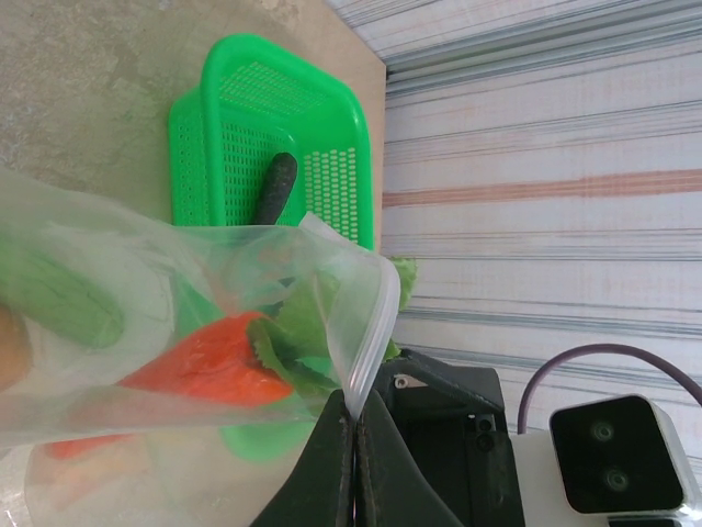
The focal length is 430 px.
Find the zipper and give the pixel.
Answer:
(374,316)

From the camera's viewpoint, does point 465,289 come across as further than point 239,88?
Yes

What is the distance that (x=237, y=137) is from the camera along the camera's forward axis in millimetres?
474

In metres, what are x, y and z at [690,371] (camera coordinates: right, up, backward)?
(0.502, -0.162, -0.617)

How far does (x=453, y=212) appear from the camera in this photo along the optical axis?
0.80 metres

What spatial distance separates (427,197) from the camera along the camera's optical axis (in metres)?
0.83

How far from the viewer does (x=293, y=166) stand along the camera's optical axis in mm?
505

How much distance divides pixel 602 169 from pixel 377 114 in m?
0.39

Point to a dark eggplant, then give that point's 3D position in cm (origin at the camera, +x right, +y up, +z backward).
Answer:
(276,188), at (-7.9, 8.2, -48.4)

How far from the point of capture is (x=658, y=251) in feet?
2.12

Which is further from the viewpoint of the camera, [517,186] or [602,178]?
[517,186]

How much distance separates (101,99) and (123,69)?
1.45 inches

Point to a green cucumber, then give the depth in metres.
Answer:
(68, 303), 0.307 metres

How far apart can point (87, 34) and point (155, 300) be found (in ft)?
0.72

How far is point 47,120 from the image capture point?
31.3cm

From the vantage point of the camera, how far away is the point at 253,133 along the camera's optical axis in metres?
0.50

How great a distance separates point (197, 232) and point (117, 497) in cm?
22.3

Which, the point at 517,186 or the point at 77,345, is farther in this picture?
the point at 517,186

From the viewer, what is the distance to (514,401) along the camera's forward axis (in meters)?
0.73

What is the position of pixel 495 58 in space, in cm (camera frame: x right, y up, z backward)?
(26.8, 36.4, -76.7)
